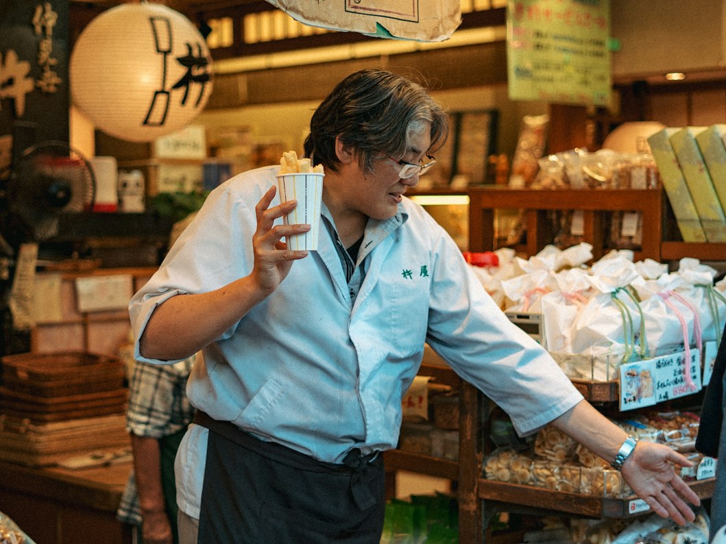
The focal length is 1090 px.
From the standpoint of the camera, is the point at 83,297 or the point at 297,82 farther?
the point at 297,82

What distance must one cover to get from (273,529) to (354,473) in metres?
0.21

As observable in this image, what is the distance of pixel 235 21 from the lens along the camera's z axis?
8109 mm

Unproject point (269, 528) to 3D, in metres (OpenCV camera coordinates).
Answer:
(-0.19, 0.53, 2.25)

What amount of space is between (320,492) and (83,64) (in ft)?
10.2

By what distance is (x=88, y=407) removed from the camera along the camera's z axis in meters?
4.44

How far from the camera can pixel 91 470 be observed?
13.7ft

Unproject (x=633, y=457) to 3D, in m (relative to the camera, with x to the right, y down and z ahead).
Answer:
(0.59, 0.40, 2.41)

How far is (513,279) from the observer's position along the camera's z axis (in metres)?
2.98

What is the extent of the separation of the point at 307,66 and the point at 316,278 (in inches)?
227

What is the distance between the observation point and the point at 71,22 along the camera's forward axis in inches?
312

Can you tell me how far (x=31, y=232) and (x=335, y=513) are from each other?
11.3ft

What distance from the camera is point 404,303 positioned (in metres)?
2.37

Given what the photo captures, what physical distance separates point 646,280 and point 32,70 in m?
3.58

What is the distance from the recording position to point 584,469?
8.51 feet

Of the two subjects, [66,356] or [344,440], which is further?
[66,356]

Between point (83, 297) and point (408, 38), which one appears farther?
point (83, 297)

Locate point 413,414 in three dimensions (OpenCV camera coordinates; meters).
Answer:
(0.14, 0.40, 3.10)

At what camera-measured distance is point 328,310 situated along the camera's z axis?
225 cm

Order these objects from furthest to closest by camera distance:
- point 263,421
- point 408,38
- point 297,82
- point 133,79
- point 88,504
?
point 297,82 > point 133,79 > point 88,504 > point 408,38 > point 263,421

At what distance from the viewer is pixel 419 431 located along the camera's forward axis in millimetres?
3061

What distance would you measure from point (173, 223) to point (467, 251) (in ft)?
8.95

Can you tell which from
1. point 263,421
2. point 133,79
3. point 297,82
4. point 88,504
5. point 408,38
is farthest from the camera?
point 297,82
